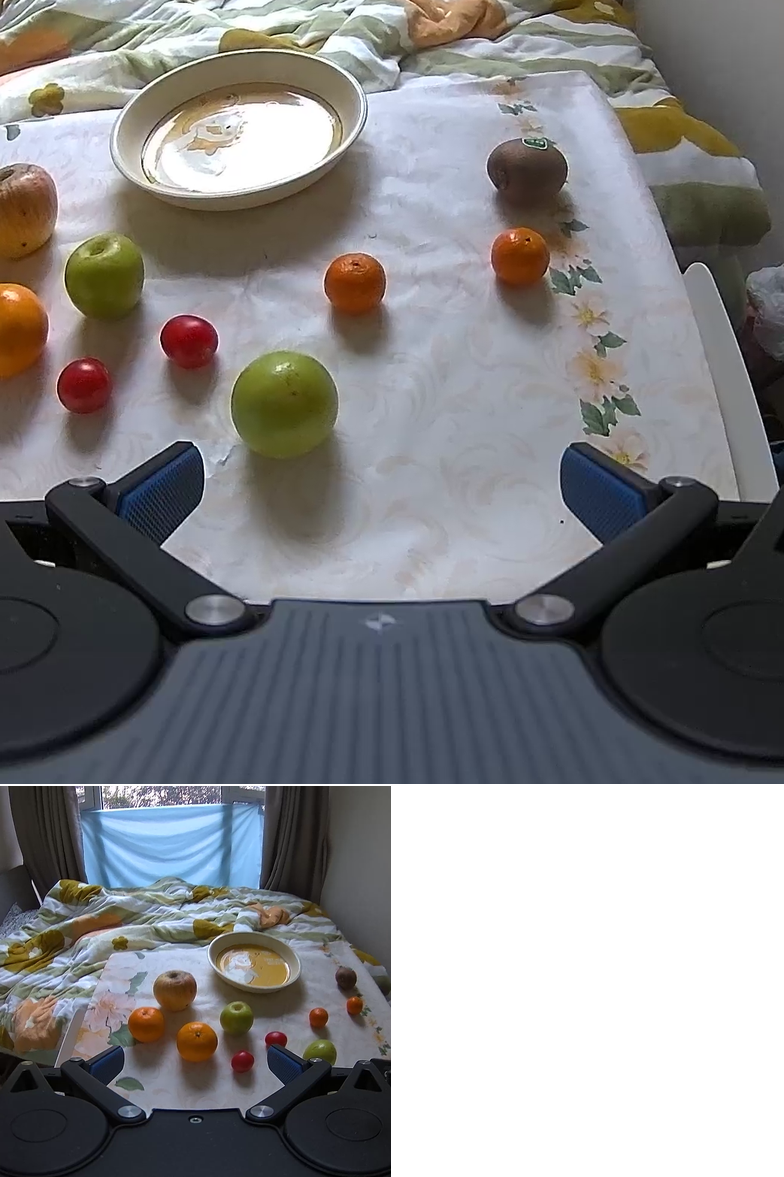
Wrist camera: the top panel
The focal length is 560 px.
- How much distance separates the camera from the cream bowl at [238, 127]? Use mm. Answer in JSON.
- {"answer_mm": 428}
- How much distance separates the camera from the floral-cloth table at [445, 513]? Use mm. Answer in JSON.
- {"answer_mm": 264}
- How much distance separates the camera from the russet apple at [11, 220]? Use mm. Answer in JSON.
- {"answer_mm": 316}
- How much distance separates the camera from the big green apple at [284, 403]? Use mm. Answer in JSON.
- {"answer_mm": 253}
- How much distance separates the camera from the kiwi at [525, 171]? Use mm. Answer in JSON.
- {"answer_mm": 367}
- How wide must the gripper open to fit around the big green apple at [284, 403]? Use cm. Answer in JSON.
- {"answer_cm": 5.2}
